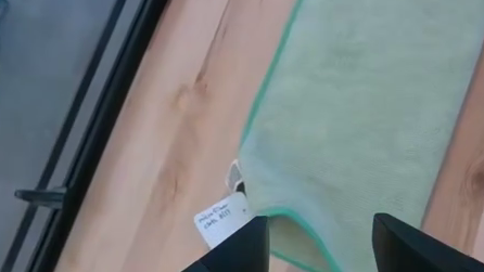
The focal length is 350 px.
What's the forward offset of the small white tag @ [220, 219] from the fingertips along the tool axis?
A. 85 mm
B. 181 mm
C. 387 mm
B. 181 mm
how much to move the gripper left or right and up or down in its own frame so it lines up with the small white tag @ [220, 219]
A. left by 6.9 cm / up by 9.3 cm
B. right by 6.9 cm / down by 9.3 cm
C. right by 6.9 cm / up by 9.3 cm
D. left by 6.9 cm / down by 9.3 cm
D. left by 6.9 cm / down by 9.3 cm
